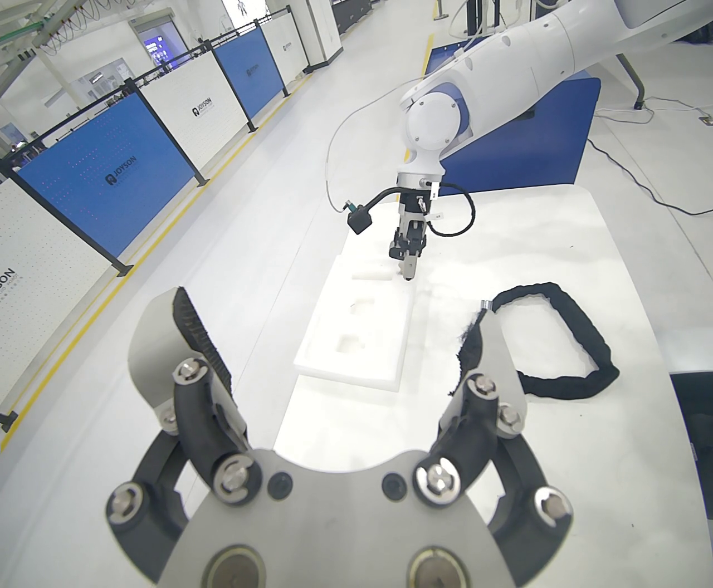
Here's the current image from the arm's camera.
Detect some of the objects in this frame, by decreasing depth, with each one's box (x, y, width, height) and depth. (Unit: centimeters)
white partition panel: [261, 13, 48, 71]; 438.1 cm
blue partition panel: [216, 29, 67, 88]; 380.8 cm
white partition panel: [141, 52, 106, 117]; 312.8 cm
blue partition panel: [18, 95, 175, 162]; 236.1 cm
blue partition panel: [427, 43, 173, 149]; 64.3 cm
white foam tray: [294, 255, 121, 136]; 52.8 cm
black fabric loop: [492, 282, 128, 118]; 37.7 cm

